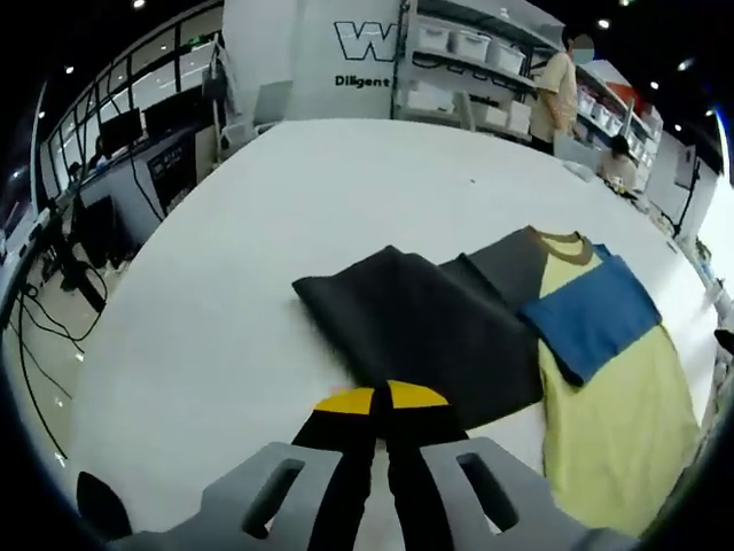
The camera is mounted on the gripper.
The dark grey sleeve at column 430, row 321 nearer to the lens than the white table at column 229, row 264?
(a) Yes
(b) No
(a) Yes
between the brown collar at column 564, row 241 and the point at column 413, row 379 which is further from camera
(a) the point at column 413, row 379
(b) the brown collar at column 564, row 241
(b) the brown collar at column 564, row 241
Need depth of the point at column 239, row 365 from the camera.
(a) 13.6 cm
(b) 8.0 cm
(a) 13.6 cm
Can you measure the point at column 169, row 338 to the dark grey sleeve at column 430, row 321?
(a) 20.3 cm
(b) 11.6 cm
(a) 20.3 cm
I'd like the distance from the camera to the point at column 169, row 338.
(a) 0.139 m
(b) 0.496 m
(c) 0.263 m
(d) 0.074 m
(a) 0.139 m
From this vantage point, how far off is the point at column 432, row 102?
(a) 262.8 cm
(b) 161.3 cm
(b) 161.3 cm
